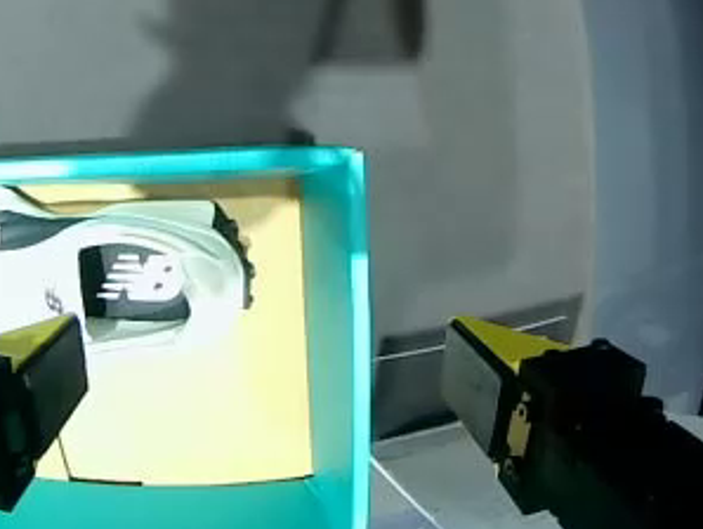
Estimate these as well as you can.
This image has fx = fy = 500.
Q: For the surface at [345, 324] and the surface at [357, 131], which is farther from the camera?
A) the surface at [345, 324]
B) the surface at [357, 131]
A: B)
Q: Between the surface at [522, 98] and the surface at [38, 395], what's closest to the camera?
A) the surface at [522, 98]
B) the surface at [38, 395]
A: B)
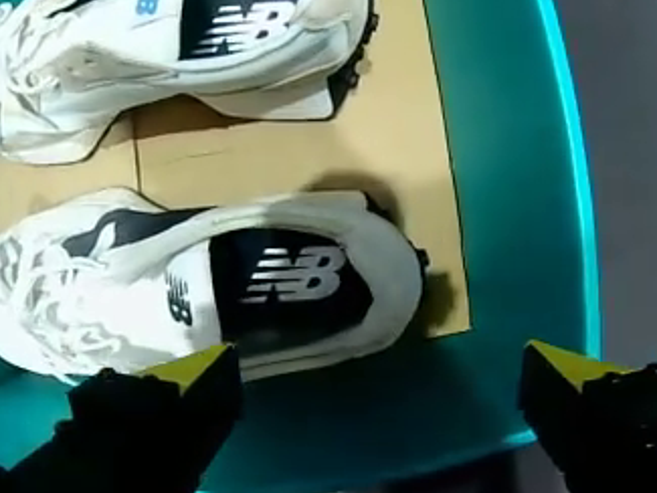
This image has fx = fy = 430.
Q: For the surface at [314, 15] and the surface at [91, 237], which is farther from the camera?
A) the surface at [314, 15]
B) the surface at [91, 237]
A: B)
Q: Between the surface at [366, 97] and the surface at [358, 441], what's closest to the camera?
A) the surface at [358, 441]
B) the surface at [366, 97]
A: A)
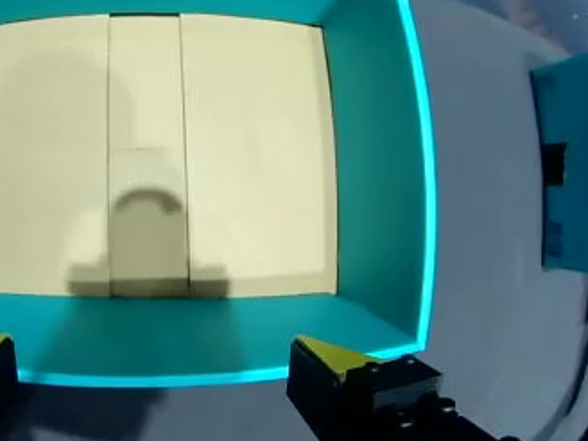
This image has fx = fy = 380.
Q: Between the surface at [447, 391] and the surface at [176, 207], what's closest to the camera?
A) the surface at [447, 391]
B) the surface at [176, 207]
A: B)
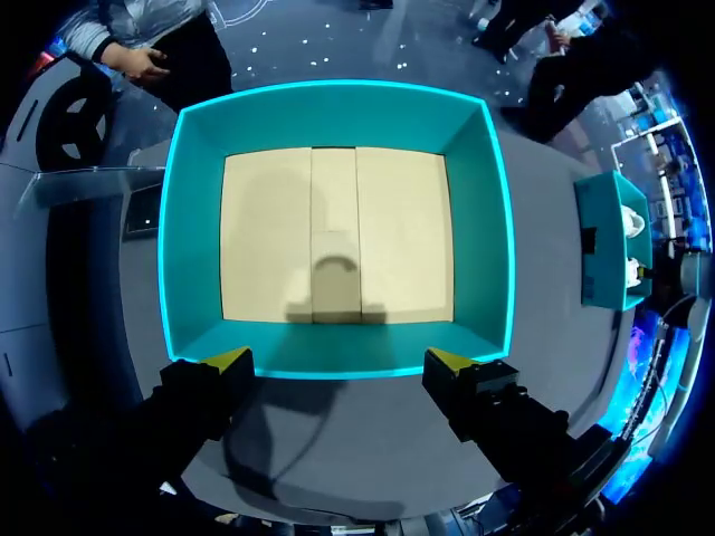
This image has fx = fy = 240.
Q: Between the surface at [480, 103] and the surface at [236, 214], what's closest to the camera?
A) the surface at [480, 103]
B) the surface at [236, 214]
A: A)
